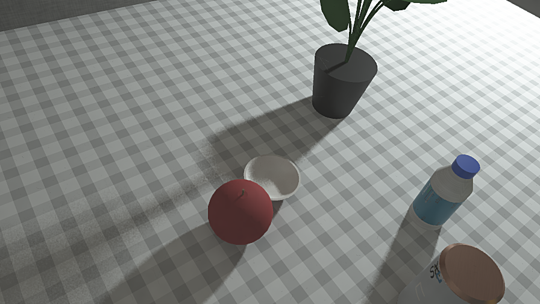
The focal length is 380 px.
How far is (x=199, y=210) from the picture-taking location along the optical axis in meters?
0.53

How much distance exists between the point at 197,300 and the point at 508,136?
63.1 centimetres

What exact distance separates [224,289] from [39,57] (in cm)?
54.6

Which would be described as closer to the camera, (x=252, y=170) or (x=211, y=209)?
(x=211, y=209)

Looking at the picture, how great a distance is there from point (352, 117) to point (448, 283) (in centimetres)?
37.3

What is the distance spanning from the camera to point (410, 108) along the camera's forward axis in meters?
0.73

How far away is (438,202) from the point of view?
0.51 metres

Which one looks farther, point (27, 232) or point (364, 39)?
point (364, 39)

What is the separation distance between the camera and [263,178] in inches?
22.49

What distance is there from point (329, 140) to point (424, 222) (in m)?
0.20

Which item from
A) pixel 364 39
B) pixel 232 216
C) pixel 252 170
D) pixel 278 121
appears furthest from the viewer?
pixel 364 39

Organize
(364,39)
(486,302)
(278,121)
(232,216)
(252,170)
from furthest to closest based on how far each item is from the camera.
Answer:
(364,39), (278,121), (252,170), (232,216), (486,302)

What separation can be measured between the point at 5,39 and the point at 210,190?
510mm

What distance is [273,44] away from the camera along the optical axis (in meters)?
0.81

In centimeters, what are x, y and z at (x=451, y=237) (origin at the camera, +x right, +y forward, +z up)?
(26.0, 55.1, -12.3)

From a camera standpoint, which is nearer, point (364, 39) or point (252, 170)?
point (252, 170)

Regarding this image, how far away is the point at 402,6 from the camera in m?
0.57

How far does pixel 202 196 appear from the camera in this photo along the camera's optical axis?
1.779 feet

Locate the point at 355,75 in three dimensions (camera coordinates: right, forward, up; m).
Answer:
(0.138, 0.615, 0.123)

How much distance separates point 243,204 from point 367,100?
0.39 metres

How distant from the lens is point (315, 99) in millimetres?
678

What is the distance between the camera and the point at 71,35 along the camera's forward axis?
2.442ft

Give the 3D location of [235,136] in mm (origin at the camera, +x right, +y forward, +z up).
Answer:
(-57, 627, 26)
